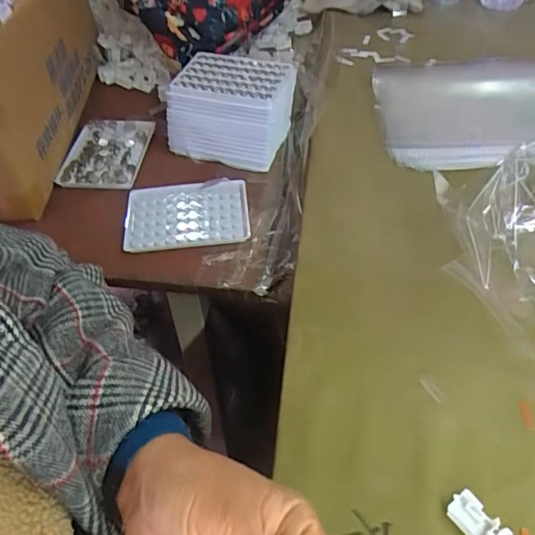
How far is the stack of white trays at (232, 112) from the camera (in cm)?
60.8
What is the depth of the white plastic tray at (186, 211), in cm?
55.3
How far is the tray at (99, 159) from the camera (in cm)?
62.7
